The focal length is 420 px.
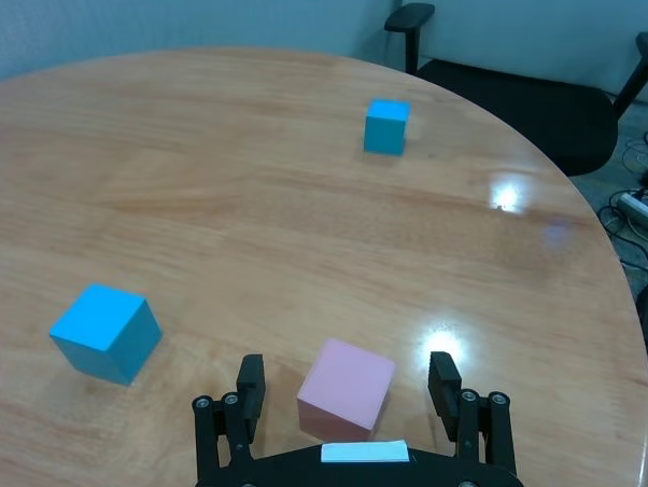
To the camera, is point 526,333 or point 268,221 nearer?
point 526,333

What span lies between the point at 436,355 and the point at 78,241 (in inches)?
8.77

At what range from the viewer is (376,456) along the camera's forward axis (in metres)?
0.104

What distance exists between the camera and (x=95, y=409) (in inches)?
7.21

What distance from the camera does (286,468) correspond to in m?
0.101

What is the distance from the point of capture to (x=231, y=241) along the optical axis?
0.856 ft

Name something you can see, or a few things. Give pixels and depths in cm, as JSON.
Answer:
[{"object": "black office chair", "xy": [540, 84], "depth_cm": 118.2}, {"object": "pale pink block", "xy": [347, 388], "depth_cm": 15.9}]

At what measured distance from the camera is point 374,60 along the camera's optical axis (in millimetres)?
1260

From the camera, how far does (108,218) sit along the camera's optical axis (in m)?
0.277

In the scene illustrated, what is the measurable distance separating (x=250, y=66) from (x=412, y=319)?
1.157ft

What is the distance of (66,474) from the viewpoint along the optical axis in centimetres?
16.4

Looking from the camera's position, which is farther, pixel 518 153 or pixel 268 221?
pixel 518 153

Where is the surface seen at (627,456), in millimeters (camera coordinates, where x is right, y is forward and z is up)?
(124, 171, -87)

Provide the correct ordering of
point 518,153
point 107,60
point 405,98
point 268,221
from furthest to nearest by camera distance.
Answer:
point 107,60 → point 405,98 → point 518,153 → point 268,221

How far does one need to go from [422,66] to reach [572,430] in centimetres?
126.5

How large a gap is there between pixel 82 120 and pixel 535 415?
0.406 metres

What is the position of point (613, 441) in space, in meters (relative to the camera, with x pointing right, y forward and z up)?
(0.121, 0.175, -0.083)

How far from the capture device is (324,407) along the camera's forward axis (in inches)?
6.05
